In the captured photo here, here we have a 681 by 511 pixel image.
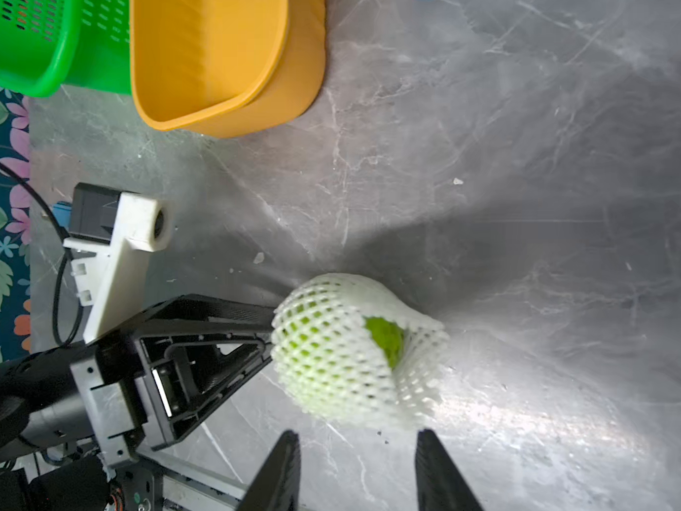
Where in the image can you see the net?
[321,349]

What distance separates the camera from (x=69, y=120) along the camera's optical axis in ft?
1.56

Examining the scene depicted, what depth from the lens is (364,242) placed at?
24.5 centimetres

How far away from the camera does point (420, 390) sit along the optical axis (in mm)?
156

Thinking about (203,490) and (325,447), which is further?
(203,490)

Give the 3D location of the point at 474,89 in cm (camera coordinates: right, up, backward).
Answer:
(8.5, 9.7, -20.8)

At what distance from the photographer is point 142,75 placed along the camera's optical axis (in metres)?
0.28

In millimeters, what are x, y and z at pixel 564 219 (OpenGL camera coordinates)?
(126, 19, -184)

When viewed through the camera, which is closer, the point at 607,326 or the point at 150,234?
the point at 607,326

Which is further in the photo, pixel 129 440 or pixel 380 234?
pixel 380 234

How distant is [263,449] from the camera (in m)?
0.29

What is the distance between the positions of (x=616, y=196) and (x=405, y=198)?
115 millimetres

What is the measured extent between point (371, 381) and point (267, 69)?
0.587 feet

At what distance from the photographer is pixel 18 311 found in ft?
1.92

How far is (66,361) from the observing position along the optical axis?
20.2cm

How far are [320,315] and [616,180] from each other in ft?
0.55

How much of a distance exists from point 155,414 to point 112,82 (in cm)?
31.1

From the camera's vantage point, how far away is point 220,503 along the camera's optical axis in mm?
314
